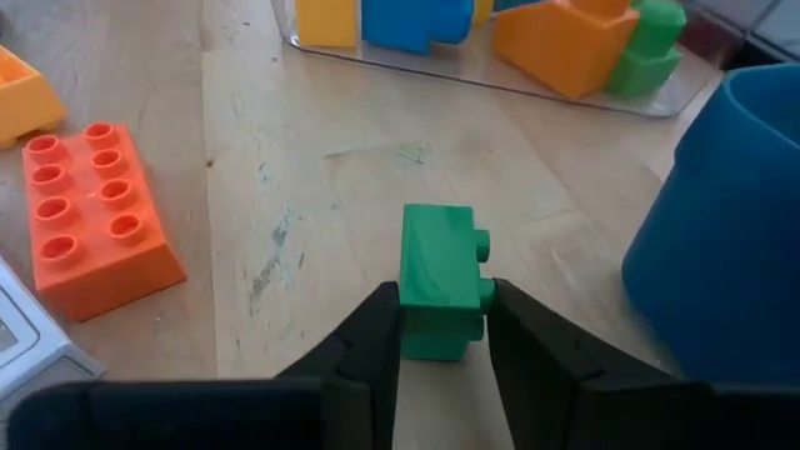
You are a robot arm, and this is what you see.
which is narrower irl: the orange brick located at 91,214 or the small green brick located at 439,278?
the small green brick

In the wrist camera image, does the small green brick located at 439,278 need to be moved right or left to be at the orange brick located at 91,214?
left

